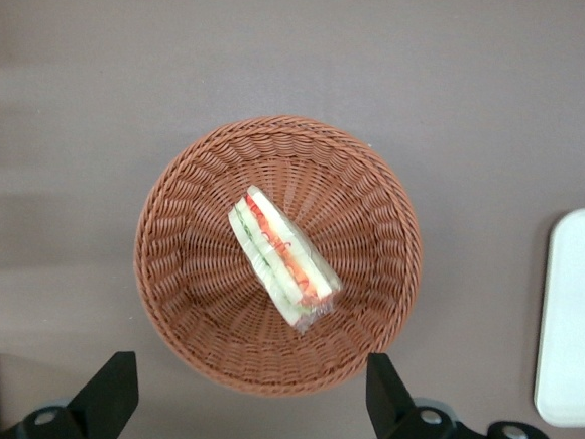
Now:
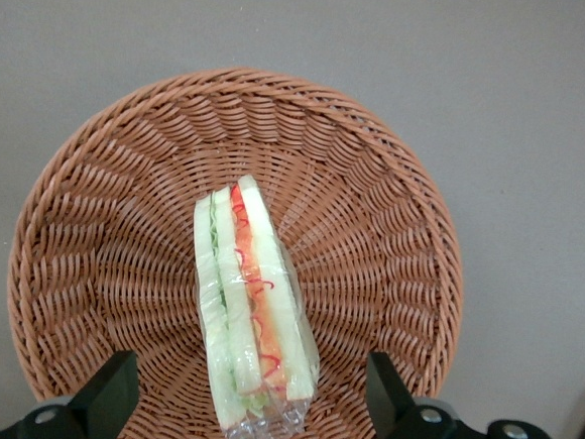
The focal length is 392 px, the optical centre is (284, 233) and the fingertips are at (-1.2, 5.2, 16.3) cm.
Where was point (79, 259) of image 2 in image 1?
[174, 277]
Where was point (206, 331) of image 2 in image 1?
[264, 283]
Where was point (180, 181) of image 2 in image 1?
[212, 205]
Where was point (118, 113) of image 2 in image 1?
[163, 183]
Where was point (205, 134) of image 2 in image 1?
[215, 171]
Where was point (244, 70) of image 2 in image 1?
[224, 126]
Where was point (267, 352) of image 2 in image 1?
[300, 279]
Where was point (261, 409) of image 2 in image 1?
[308, 308]
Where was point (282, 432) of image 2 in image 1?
[324, 313]
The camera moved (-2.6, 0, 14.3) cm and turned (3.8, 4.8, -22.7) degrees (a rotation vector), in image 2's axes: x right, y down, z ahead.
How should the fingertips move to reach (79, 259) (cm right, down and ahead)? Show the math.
Same point in image 1: (174, 277)
Lens distortion: small
Corrected for the turn = (174, 277) rotated by (-3.8, -4.8, 22.7) degrees = (124, 250)
Disparity in x = 124 − 79 = 45 px
Pixels from centre = 124 − 284 = -160 px
Depth = (focal length × move right − pixels from centre × move ahead) / disparity = (392 × (-2.6) − (-160) × 14.3) / 45 = (-1019.2 − (-2288)) / 45 = 1268.8 / 45 = 28.2 cm
Right of the camera = (x − centre x) × depth / focal length = (79 − 284) × 28.2 / 392 = -14.7 cm
Down from the camera = (y − centre y) × depth / focal length = (259 − 233) × 28.2 / 392 = 1.9 cm
From the fingertips = (right, down, depth) − fingertips = (-14.7, 1.9, 28.2) − (-1.2, 5.2, 16.3) = (-13.5, -3.3, 11.9) cm
Between the fingers? no
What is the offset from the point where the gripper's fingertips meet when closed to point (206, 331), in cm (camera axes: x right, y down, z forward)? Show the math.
Same point in image 1: (264, 283)
Lens distortion: small
Corrected for the turn = (264, 283) rotated by (-3.8, -4.8, 22.7) degrees = (208, 291)
Disparity in y = 291 − 331 = -40 px
Pixels from centre = 291 − 233 = 58 px
Depth = (focal length × move down − pixels from centre × move ahead) / disparity = (392 × 0 − 58 × 14.3) / (-40) = (0 − 829.4) / (-40) = -829.4 / (-40) = 20.7 cm
Right of the camera = (x − centre x) × depth / focal length = (206 − 284) × 20.7 / 392 = -4.1 cm
Down from the camera = (y − centre y) × depth / focal length = (331 − 233) × 20.7 / 392 = 5.2 cm
From the fingertips = (right, down, depth) − fingertips = (-4.1, 5.2, 20.7) − (-1.2, 5.2, 16.3) = (-2.9, 0.0, 4.4) cm
Between the fingers? no
